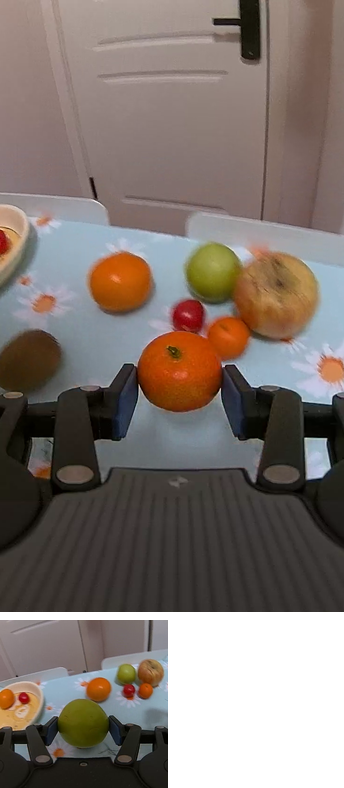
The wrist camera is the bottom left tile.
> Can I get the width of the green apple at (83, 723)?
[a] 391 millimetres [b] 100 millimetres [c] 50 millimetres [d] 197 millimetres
[c]
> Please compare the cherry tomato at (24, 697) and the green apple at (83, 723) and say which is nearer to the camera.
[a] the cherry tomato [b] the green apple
[b]
